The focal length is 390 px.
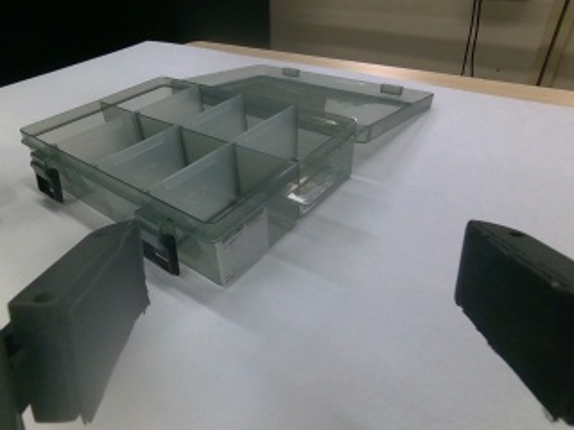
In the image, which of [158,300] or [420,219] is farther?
[420,219]

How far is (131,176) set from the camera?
0.23m

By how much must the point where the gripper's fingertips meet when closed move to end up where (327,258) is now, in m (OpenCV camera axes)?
(0.018, 0.016, 0.092)

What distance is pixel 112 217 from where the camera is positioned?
0.23m

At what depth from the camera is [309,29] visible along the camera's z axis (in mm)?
1608

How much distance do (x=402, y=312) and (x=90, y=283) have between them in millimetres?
141

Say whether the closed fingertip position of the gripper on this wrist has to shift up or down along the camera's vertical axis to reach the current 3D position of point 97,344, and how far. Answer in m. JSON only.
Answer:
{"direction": "down", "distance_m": 0.018}

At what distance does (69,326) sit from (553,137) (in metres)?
0.34

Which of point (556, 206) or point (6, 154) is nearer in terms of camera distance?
point (556, 206)

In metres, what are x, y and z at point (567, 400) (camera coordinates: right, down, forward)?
(0.048, 0.032, 0.069)

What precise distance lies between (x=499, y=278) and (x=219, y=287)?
13.5 centimetres

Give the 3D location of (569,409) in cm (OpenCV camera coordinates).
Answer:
(4.8, 3.3, 6.9)

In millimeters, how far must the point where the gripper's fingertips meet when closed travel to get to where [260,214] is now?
77

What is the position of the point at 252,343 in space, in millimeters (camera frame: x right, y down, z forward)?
(-15, 55, 165)

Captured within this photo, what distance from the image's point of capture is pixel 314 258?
8.08 inches

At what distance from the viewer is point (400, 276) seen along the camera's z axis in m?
0.19

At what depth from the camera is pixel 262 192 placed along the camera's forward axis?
0.18m

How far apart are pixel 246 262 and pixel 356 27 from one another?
5.050 ft

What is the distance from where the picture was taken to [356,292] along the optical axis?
0.19 metres

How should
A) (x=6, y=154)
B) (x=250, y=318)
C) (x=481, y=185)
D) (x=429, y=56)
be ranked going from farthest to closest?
1. (x=429, y=56)
2. (x=6, y=154)
3. (x=481, y=185)
4. (x=250, y=318)

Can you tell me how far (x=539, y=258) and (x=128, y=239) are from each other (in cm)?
8.5

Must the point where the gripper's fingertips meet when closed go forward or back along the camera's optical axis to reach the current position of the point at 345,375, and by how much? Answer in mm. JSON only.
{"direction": "forward", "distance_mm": 40}

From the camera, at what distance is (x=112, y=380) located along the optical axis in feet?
0.50

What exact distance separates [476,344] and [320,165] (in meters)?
0.11

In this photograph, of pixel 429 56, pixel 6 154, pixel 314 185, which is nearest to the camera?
pixel 314 185

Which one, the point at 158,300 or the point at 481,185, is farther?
the point at 481,185

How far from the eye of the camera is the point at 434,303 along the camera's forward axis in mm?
179
